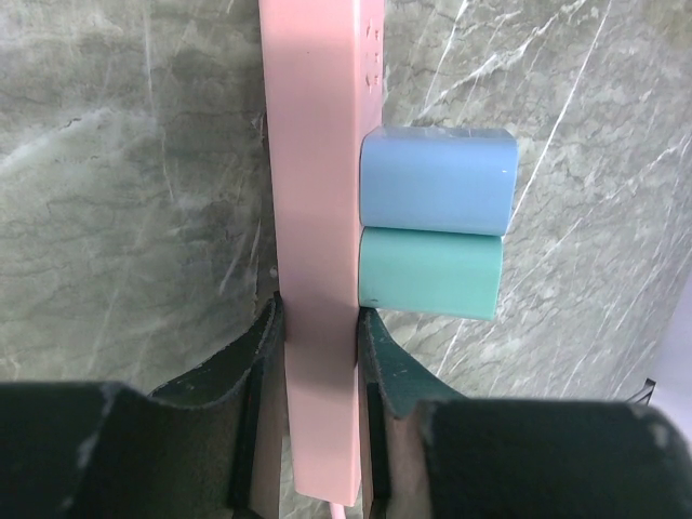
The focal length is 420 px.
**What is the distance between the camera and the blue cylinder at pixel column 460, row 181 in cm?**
around 11.4 cm

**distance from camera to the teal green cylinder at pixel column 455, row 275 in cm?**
around 12.4 cm

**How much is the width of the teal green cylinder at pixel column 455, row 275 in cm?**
around 2.5 cm

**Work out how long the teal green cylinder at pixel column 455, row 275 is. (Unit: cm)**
around 4.1 cm

